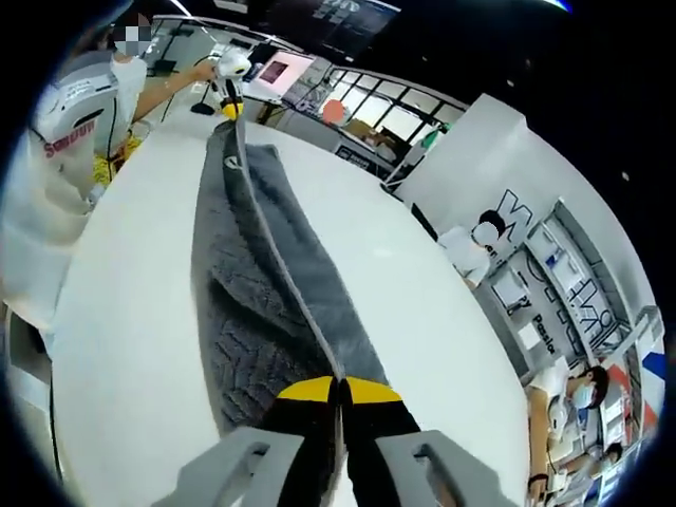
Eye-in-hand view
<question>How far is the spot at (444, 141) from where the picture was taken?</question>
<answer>2.506 meters</answer>
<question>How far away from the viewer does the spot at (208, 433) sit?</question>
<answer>0.123 meters</answer>
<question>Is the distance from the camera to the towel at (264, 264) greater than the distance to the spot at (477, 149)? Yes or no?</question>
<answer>no</answer>
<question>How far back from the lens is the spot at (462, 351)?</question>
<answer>0.471 meters</answer>
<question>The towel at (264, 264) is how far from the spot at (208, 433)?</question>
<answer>0.194 meters</answer>
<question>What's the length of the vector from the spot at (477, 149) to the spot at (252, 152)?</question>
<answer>2.946 meters</answer>
